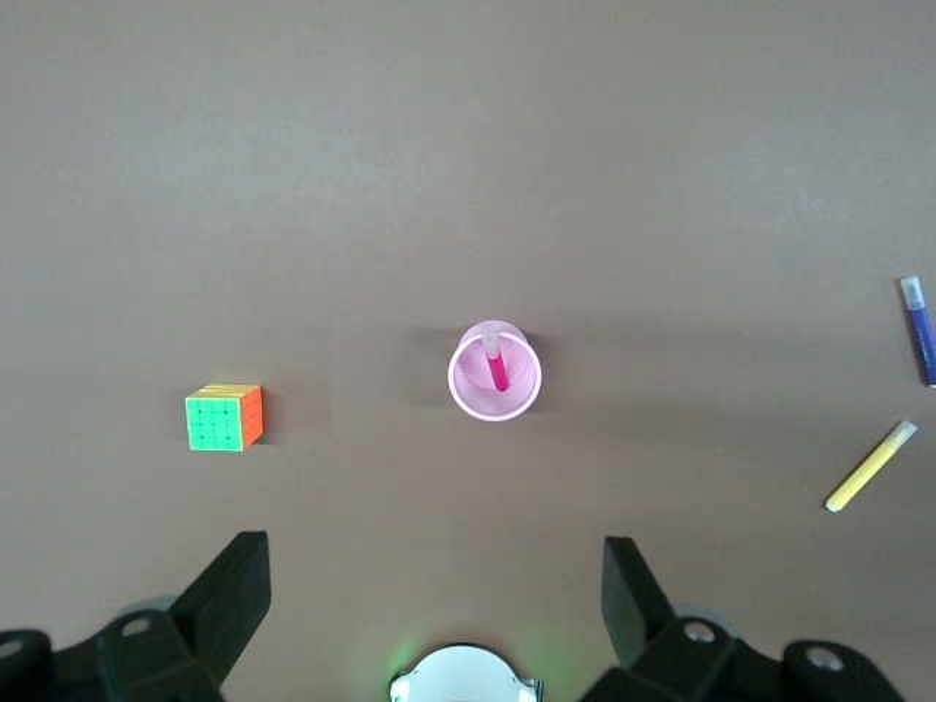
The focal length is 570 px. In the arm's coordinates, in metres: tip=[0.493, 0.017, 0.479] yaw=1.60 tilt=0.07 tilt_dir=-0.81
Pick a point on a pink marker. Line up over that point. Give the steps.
Pink marker: pixel (489, 337)
Going straight down, the gripper lands at: (486, 355)
Gap right in the image ≈ 0.005 m
Gap up in the image ≈ 0.025 m
Image right, in the arm's axes = (cos(yaw), sin(yaw)) = (cos(1.60), sin(1.60)) = (-0.029, 1.000)
Image up, in the arm's axes = (-sin(yaw), cos(yaw)) = (-1.000, -0.029)
Move = gap right · image right + gap up · image up = 0.005 · (-0.029, 1.000) + 0.025 · (-1.000, -0.029) = (-0.025, 0.004) m
Goal = tip + move = (0.493, 0.017) + (-0.025, 0.004) = (0.468, 0.021) m
Length of the move = √((-0.025)² + 0.004²) = 0.025 m
Lined up already (within 0.02 m)? 0.025 ≥ 0.02, so no
